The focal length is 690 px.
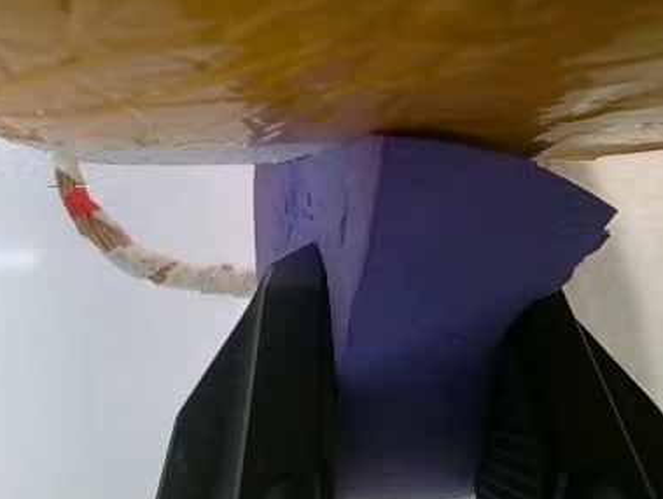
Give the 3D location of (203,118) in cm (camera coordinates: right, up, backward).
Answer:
(-1.2, 1.2, -6.4)

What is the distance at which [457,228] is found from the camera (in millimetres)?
66

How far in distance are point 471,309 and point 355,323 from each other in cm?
1.2

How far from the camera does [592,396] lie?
6.7 cm

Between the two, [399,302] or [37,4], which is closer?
[37,4]

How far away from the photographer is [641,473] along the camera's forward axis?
6.2 centimetres

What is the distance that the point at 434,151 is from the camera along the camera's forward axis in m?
0.062

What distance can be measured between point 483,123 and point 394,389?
2.9 centimetres

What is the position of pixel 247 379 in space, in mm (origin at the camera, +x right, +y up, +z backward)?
(-8, -12, -68)

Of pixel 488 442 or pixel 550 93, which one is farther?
pixel 488 442

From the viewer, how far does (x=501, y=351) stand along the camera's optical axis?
0.074 m

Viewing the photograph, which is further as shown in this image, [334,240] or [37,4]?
[334,240]

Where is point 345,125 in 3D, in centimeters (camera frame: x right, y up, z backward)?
(0.1, 1.1, -6.3)

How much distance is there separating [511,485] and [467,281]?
21 millimetres

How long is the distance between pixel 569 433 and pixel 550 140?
0.028m

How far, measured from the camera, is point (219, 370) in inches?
2.75

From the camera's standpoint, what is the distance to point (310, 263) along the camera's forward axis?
0.081m

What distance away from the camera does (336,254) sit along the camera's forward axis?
0.074 m

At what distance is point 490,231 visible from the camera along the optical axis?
6.7 centimetres

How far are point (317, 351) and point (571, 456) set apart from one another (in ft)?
0.082
